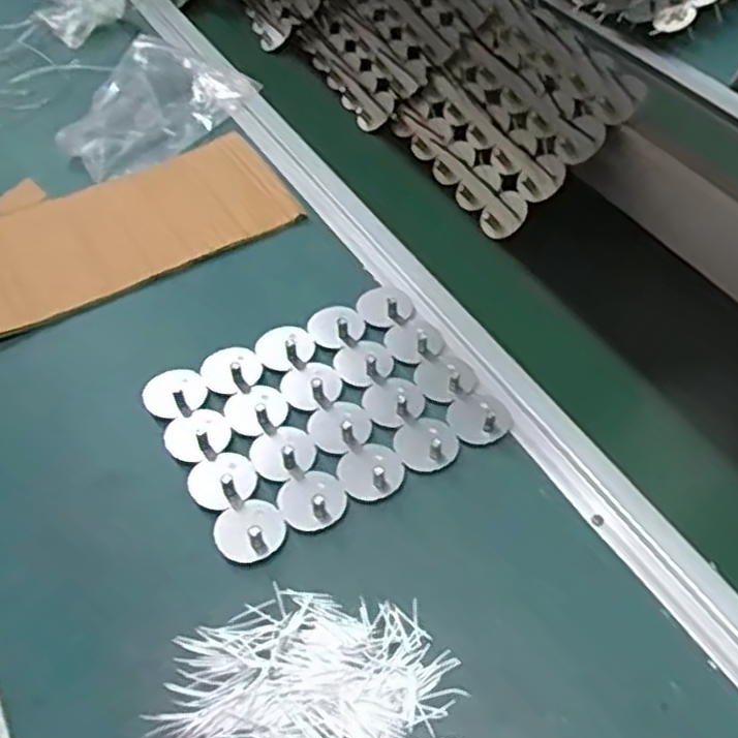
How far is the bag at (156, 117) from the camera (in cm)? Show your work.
Opposite edges: (93, 181), (211, 64)
Actual size ≈ 16.7 cm
Size in the image = √((211 − 93)² + (181 − 64)²) = 166 px
Focal length ≈ 760 px
Depth = focal length × actual size ÷ size in the image = 760 × 16.7 ÷ 166 = 76.5 cm
